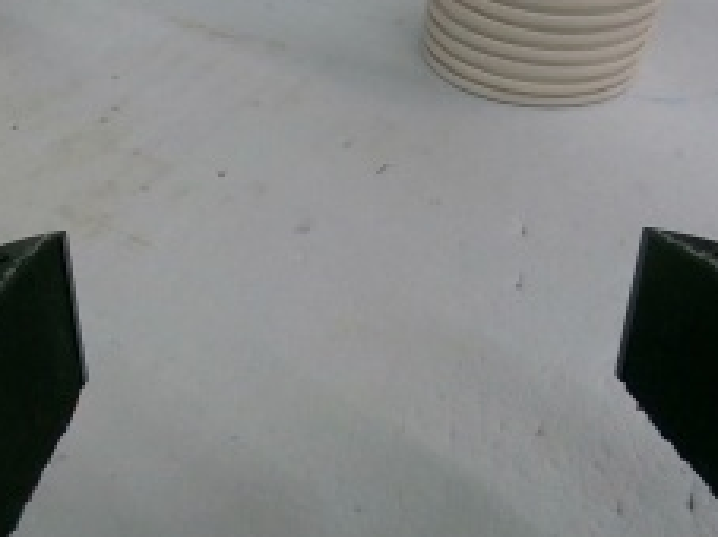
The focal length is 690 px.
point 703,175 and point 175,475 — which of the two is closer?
point 175,475

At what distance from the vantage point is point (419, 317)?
6.20 inches

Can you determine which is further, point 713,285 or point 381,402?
point 381,402

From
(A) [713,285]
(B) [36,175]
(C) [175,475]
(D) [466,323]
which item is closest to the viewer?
(A) [713,285]

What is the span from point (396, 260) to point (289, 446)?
5.7 cm

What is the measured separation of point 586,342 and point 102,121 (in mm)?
150

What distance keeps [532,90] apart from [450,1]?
0.04 meters

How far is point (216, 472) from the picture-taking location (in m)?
0.13

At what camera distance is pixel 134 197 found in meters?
0.18

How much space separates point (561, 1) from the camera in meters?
0.20

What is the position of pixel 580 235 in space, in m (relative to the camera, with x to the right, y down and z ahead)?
(0.056, -0.008, 0.180)

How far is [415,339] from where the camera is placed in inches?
6.02

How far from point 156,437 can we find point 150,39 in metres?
0.16

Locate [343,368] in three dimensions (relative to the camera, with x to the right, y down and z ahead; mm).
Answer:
(-4, 21, 146)

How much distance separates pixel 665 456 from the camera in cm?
13.6

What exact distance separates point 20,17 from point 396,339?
20.0 centimetres

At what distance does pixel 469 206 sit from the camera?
0.609ft

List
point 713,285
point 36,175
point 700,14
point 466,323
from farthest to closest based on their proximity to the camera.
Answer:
point 700,14
point 36,175
point 466,323
point 713,285

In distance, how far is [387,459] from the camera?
0.13m

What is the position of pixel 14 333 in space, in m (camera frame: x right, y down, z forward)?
(-0.042, 0.008, 0.079)

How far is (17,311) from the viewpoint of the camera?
0.263 feet

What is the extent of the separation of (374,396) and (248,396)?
0.086 feet

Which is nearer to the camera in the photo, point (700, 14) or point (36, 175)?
point (36, 175)
